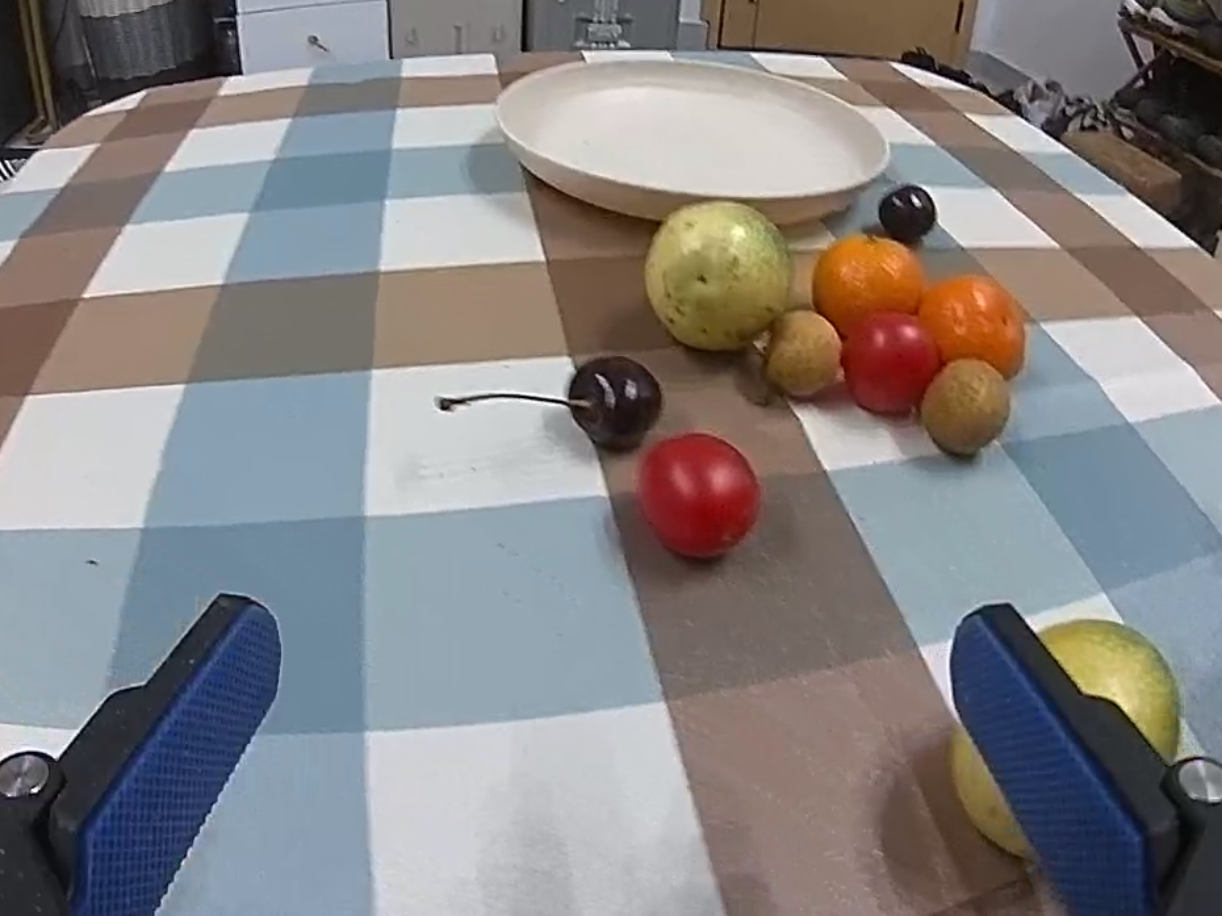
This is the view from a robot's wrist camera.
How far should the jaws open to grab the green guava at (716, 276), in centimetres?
About 5 cm
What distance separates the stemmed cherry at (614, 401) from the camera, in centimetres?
About 23 cm
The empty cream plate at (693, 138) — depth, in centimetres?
About 43 cm
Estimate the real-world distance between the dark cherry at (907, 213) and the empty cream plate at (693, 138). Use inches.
About 5 in
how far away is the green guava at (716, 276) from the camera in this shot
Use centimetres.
About 25 cm
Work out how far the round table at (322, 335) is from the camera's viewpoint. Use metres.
About 0.27 m
